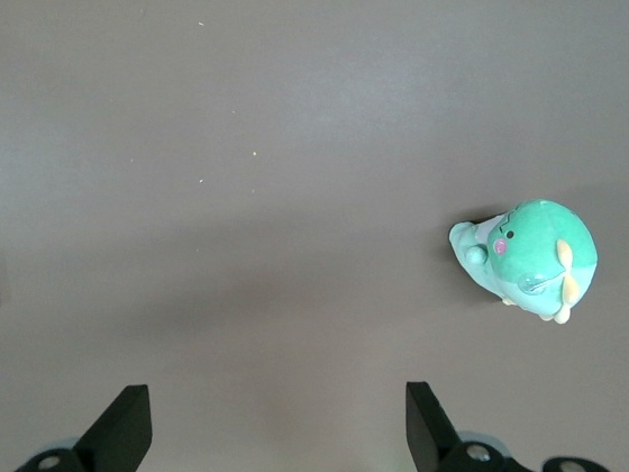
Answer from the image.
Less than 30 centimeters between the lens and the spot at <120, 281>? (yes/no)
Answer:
no
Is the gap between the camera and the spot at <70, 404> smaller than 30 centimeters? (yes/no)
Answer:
no
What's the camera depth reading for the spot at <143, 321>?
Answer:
63.4 centimeters
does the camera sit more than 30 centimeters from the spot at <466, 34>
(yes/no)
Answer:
yes
